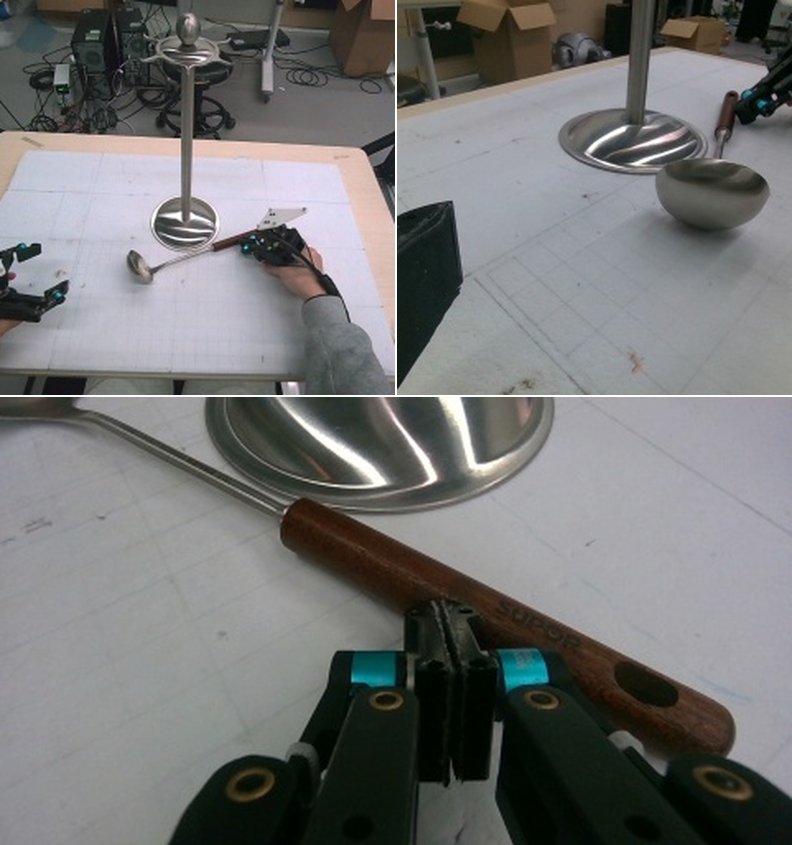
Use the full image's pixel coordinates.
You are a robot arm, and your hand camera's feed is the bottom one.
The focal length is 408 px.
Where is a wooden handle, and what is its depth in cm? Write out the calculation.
Location: (496, 621)
Endpoints: (281, 520), (732, 748)
Size in pixels = √((732 − 281)² + (748 − 520)²) = 505 px
Real size ≈ 12.3 cm
Depth = focal length × real size ÷ size in pixels = 408 × 12.3 ÷ 505 = 9.9 cm
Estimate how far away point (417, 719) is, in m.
0.063
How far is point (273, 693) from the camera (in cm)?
10.6
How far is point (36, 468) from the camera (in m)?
0.150
